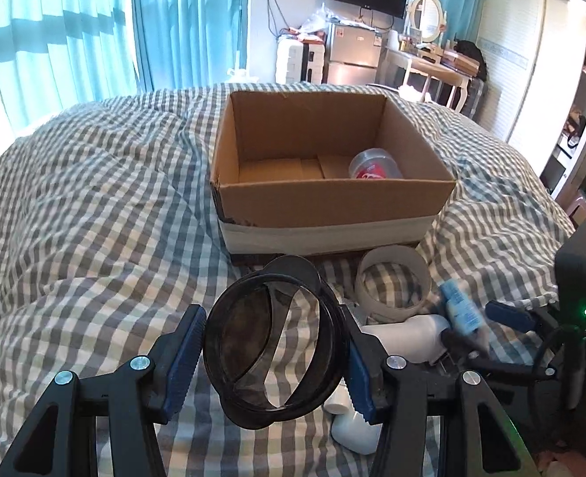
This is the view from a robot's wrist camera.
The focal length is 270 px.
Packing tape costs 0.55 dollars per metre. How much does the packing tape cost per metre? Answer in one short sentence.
The packing tape costs 0.55 dollars per metre.
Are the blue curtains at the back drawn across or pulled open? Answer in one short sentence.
The blue curtains are drawn across.
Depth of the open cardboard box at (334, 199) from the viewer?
21.1 cm.
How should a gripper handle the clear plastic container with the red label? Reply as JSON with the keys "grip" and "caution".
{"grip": "hold it gently around its sides", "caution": "do not squeeze hard, as thin plastic may crack or dent"}
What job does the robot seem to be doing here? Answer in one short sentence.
It seems to be picking up loose items from the bed and packing them into a container.
